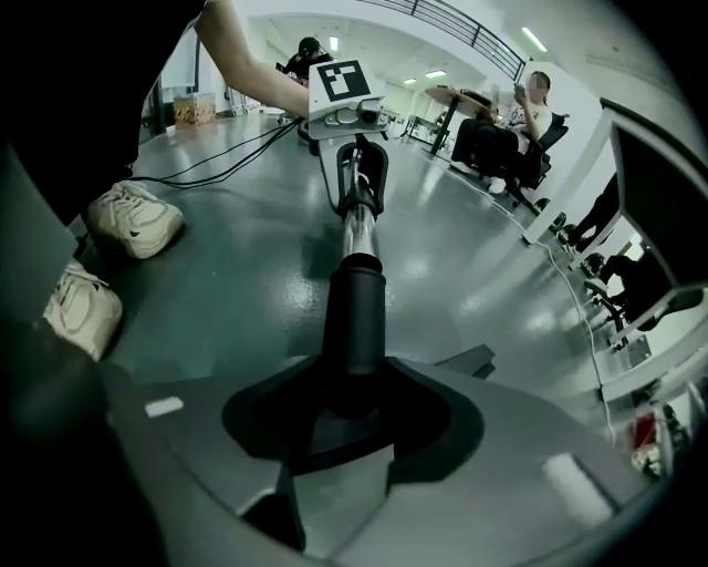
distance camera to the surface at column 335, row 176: 20.7 centimeters
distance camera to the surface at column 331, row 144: 19.0 centimeters
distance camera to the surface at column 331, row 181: 20.7 centimeters
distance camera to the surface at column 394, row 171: 21.6 centimeters
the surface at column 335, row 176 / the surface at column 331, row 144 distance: 4.6 centimeters
